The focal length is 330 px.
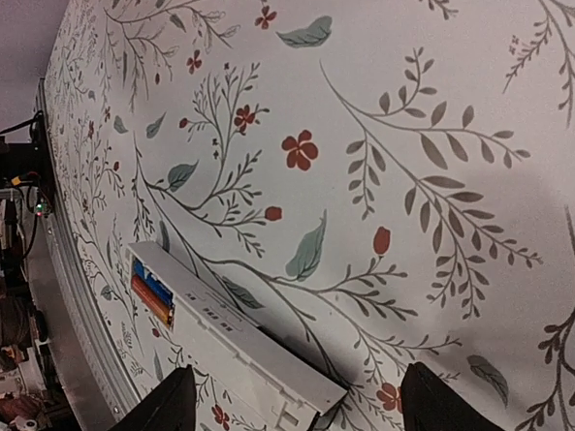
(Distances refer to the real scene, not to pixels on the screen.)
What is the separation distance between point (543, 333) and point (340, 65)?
11.7 cm

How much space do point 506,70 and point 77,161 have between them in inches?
14.98

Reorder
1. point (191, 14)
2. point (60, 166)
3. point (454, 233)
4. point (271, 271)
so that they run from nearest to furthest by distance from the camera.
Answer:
point (454, 233) < point (271, 271) < point (191, 14) < point (60, 166)

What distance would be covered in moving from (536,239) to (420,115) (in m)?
0.05

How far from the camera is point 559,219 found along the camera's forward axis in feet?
0.24

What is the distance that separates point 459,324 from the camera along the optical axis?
95mm

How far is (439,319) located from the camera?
99mm

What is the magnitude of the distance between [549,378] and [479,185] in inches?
2.71

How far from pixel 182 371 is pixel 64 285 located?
410mm

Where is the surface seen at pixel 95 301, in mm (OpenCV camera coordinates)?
(-205, 92, 305)

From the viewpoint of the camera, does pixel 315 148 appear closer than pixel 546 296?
No

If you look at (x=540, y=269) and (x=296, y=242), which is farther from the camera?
(x=296, y=242)

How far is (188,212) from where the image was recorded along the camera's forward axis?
0.18 m

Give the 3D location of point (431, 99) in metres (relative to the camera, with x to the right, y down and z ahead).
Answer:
(0.047, -0.038, 0.096)

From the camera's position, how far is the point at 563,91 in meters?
0.07

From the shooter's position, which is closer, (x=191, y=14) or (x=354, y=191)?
(x=354, y=191)

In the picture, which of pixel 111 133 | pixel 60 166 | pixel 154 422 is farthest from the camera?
pixel 60 166

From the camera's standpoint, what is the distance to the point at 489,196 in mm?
87

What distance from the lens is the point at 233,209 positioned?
0.509ft

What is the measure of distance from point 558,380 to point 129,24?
344 mm

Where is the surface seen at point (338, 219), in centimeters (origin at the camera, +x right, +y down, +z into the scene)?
(1.9, 0.1, 12.1)

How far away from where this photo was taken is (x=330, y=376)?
0.13 metres

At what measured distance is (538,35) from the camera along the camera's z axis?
0.231ft
